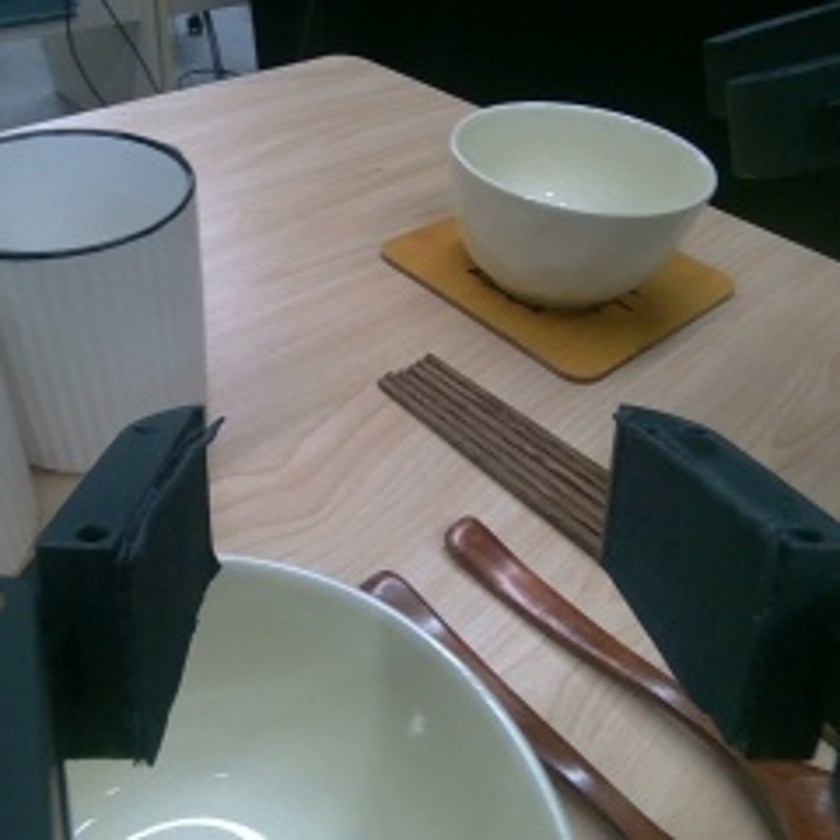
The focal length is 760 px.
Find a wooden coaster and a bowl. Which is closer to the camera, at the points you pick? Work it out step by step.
Wooden coaster: pixel (579, 341), depth ≈ 35.0 cm
Bowl: pixel (582, 187), depth ≈ 40.3 cm
Compare the depths: 35.0 < 40.3
Closer: wooden coaster
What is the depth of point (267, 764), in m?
0.175
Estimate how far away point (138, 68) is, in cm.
160.6
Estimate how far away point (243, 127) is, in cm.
51.3
